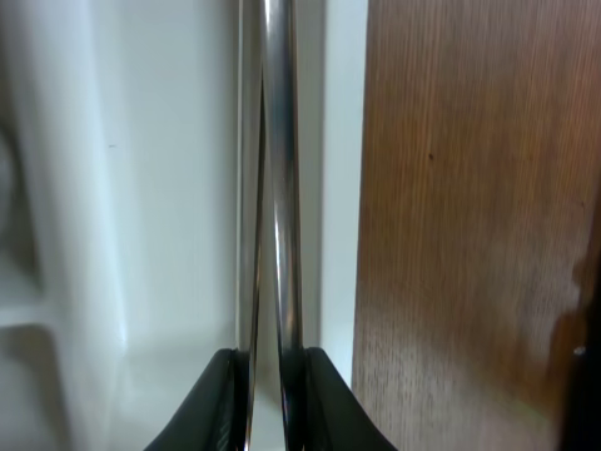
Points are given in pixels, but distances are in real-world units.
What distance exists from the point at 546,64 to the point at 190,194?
0.204 m

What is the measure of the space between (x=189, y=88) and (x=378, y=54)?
0.092 meters

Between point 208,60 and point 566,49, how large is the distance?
19.6cm

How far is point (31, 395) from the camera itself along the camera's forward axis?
18.9 centimetres

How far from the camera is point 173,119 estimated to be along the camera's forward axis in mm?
175

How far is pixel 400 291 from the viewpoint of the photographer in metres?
0.238

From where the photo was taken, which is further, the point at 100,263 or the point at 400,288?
the point at 400,288

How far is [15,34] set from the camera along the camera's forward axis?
5.87 inches

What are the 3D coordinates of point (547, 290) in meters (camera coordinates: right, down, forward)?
(0.160, 0.042, 0.272)

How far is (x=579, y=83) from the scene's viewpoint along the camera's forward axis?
0.238 m

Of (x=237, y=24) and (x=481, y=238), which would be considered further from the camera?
(x=481, y=238)

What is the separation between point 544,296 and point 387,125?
0.162 m

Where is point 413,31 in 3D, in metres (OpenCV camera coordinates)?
(0.055, -0.094, 0.201)

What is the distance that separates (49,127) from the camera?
160 mm

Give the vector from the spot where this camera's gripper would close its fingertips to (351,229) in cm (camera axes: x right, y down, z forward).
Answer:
(2.6, -3.2, 6.3)

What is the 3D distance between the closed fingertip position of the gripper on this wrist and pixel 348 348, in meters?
0.083

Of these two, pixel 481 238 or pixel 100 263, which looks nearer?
pixel 100 263

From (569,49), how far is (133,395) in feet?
0.977

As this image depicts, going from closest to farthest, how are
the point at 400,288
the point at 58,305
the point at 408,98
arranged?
the point at 58,305
the point at 408,98
the point at 400,288

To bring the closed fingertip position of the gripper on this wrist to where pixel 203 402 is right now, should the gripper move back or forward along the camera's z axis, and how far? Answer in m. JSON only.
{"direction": "back", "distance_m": 0.028}

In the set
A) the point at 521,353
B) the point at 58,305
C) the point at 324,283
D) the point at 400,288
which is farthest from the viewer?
the point at 521,353

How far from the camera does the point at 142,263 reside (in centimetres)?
18.6

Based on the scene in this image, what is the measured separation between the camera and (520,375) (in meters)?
0.285

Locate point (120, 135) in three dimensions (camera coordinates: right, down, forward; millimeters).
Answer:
(-78, -39, 170)

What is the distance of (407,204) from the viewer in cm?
22.4

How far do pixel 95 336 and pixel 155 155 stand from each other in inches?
3.26

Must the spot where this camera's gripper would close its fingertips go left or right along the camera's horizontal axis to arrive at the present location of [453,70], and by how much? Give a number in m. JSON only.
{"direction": "right", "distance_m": 0.085}
